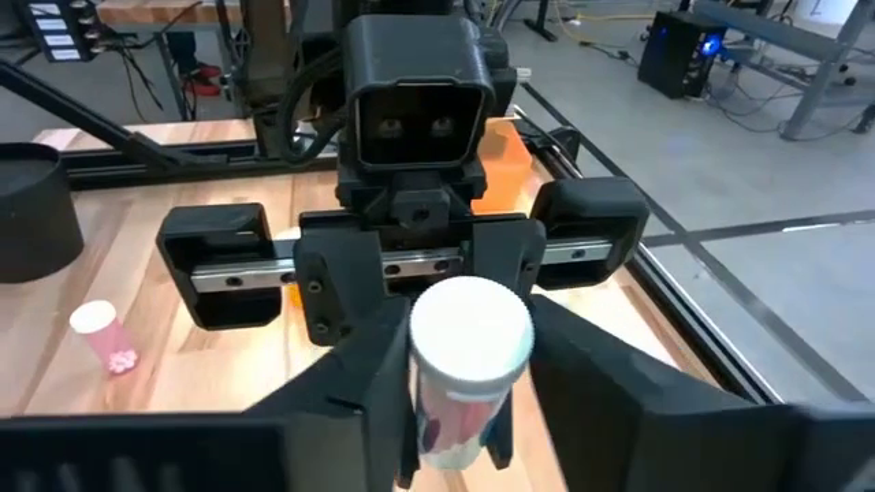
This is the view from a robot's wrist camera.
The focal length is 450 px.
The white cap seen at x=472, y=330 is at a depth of 0.09 m.
